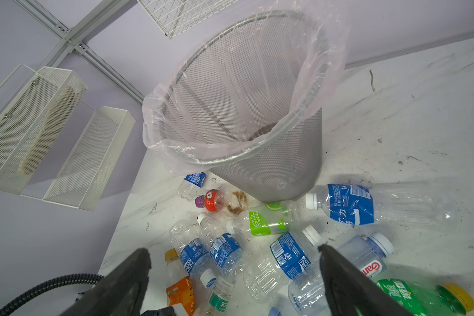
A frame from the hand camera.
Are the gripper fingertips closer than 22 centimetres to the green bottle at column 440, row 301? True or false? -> false
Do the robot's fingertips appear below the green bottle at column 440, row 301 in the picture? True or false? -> false
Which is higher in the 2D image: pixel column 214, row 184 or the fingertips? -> pixel column 214, row 184
